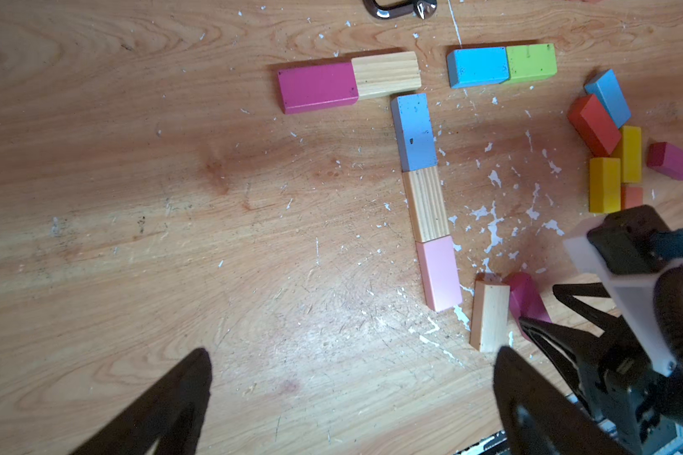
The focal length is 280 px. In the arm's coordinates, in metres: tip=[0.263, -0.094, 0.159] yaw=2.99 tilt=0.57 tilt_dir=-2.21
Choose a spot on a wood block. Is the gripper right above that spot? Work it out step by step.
Wood block: at (421, 181)
Spot straight below the gripper: (302, 273)
Error right in the image ≈ 0.101 m
Error up in the image ≈ 0.071 m
Image right, in the arm's axes = (cos(yaw), sin(yaw)) = (cos(2.99), sin(2.99)) = (-0.989, 0.151)
Image up, in the arm's axes = (-sin(yaw), cos(yaw)) = (-0.151, -0.989)
Move = error right × image right + error up × image up = 0.101 × (-0.989, 0.151) + 0.071 × (-0.151, -0.989) = (-0.111, -0.055) m
Target = tip + move = (0.263, -0.094) + (-0.111, -0.055) = (0.152, -0.149) m
Length of the move = √((-0.111)² + (-0.055)²) = 0.124 m
Lined up (within 0.02 m)? 0.124 ≥ 0.02, so no
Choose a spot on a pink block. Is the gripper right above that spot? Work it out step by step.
Pink block: at (436, 251)
Spot straight below the gripper: (302, 273)
Error right in the image ≈ 0.115 m
Error up in the image ≈ 0.014 m
Image right, in the arm's axes = (cos(yaw), sin(yaw)) = (cos(2.99), sin(2.99)) = (-0.989, 0.151)
Image up, in the arm's axes = (-sin(yaw), cos(yaw)) = (-0.151, -0.989)
Move = error right × image right + error up × image up = 0.115 × (-0.989, 0.151) + 0.014 × (-0.151, -0.989) = (-0.116, 0.004) m
Target = tip + move = (0.263, -0.094) + (-0.116, 0.004) = (0.147, -0.090) m
Length of the move = √((-0.116)² + 0.004²) = 0.116 m
Lined up (within 0.02 m)? 0.116 ≥ 0.02, so no
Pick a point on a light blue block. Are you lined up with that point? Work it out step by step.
Light blue block: at (478, 66)
Spot straight below the gripper: (302, 273)
Error right in the image ≈ 0.159 m
Error up in the image ≈ 0.172 m
Image right, in the arm's axes = (cos(yaw), sin(yaw)) = (cos(2.99), sin(2.99)) = (-0.989, 0.151)
Image up, in the arm's axes = (-sin(yaw), cos(yaw)) = (-0.151, -0.989)
Move = error right × image right + error up × image up = 0.159 × (-0.989, 0.151) + 0.172 × (-0.151, -0.989) = (-0.183, -0.146) m
Target = tip + move = (0.263, -0.094) + (-0.183, -0.146) = (0.080, -0.240) m
Length of the move = √((-0.183)² + (-0.146)²) = 0.234 m
Lined up (within 0.02 m)? 0.234 ≥ 0.02, so no
